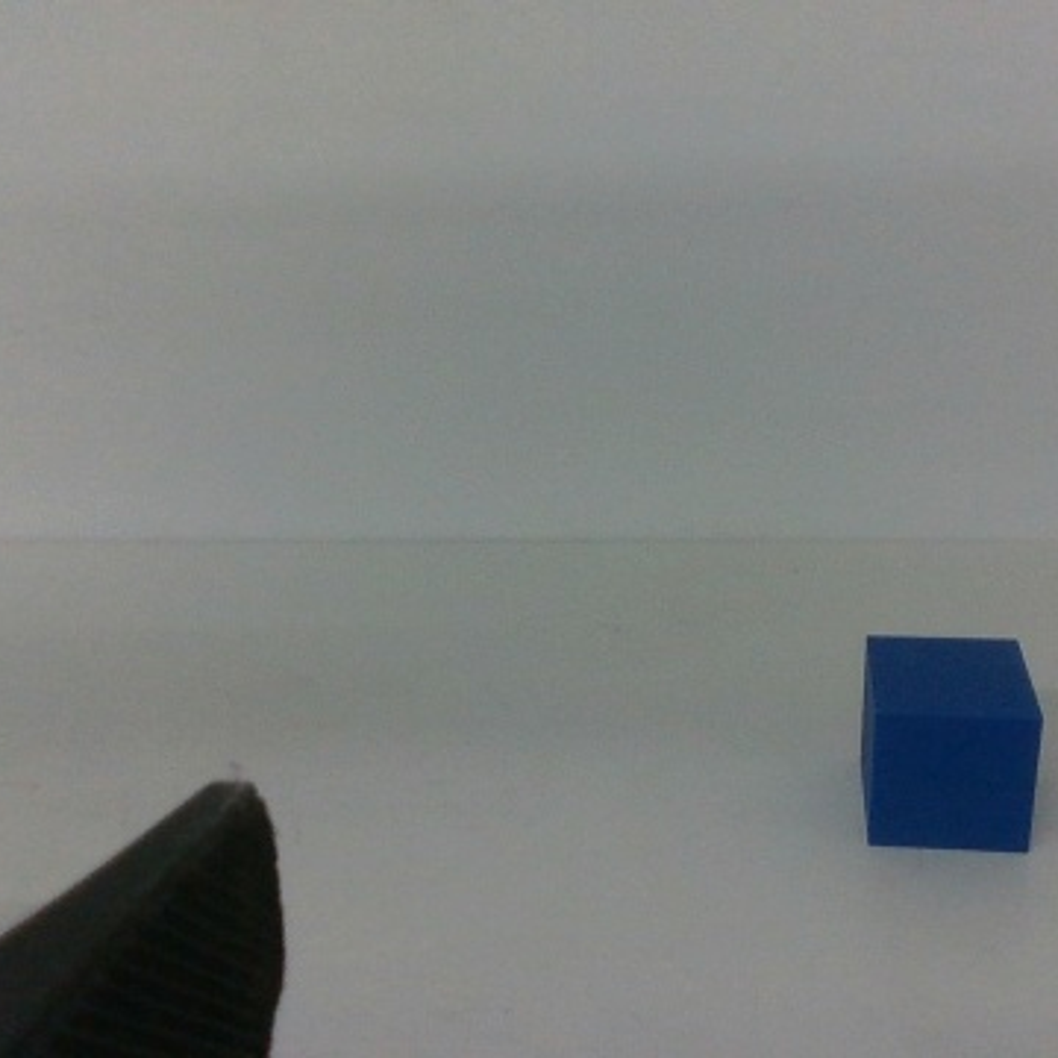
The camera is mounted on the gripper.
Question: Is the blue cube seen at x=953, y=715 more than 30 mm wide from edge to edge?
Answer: Yes

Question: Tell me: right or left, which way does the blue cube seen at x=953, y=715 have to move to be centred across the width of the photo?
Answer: Left

